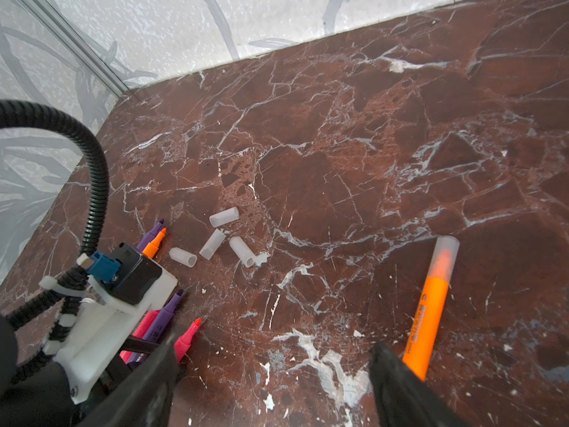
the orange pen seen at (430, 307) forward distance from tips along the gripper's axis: 7.0 cm
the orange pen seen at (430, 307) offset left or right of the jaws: 12.5 cm to the right
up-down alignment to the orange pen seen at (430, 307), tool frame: 5.3 cm down
